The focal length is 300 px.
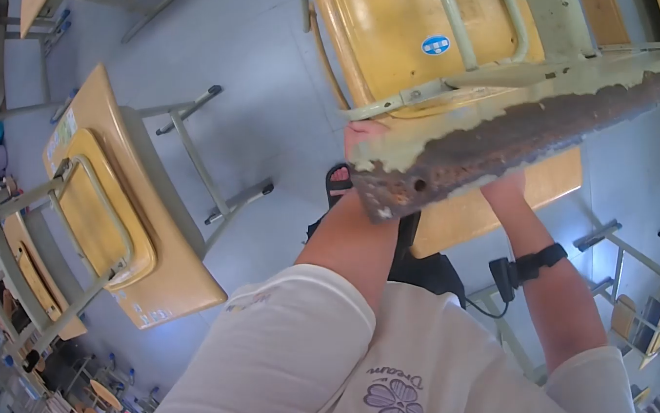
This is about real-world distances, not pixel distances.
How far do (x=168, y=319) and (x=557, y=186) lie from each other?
0.966m

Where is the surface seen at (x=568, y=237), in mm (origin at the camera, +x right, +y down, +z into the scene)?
(1485, 237, 1454)

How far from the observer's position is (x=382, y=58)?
0.418 m

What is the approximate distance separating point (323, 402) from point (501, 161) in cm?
17.3

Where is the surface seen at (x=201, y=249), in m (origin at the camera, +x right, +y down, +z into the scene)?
(-0.336, 0.114, 0.724)

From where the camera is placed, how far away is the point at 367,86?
17.43 inches

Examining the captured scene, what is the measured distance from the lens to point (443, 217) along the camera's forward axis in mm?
519

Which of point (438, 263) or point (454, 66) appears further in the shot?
point (438, 263)

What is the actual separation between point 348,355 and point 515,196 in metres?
0.348

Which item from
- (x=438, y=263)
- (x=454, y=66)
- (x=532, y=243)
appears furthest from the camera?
(x=438, y=263)

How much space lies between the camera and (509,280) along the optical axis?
37.2 centimetres

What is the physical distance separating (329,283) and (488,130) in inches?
6.91

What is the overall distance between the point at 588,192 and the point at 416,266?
5.084ft

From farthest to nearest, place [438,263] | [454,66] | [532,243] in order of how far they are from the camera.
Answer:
[438,263], [454,66], [532,243]

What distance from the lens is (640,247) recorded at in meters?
1.417

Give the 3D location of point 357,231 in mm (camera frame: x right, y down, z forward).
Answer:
(24, 22, 268)

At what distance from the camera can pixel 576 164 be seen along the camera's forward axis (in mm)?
454

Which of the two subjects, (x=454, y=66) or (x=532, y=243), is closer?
(x=532, y=243)

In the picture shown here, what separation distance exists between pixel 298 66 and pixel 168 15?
724 millimetres

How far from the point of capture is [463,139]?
0.237ft

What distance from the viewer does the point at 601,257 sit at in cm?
156.1

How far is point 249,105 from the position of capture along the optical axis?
1195 millimetres
